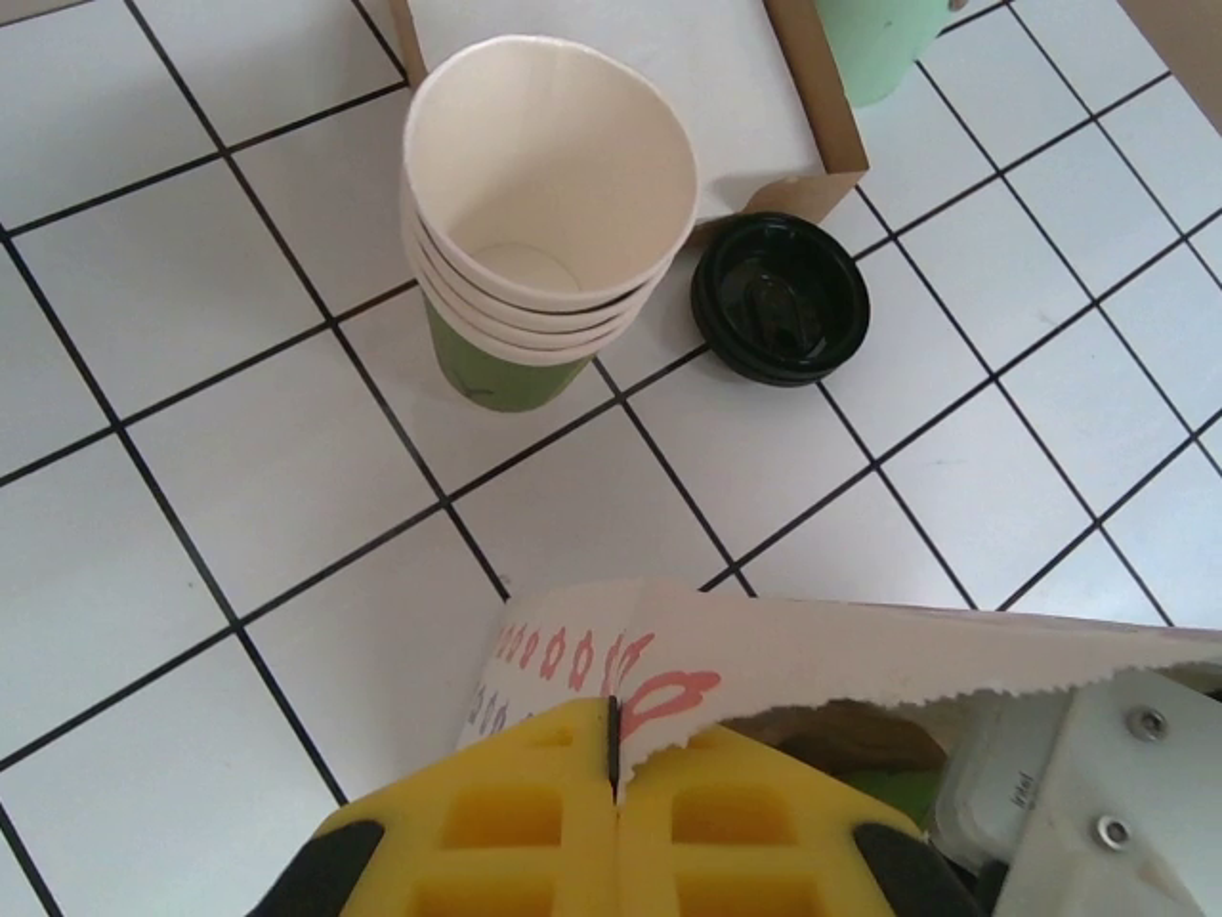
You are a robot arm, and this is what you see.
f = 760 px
Between the mint-green cup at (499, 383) and the black lid, which has the smaller pixel column number, counting from the image's left edge: the mint-green cup or the black lid? Answer: the mint-green cup
Looking from the camera, where would a wedge on the black lid stop it from drifting sideways into the mint-green cup, right or left? Answer: left
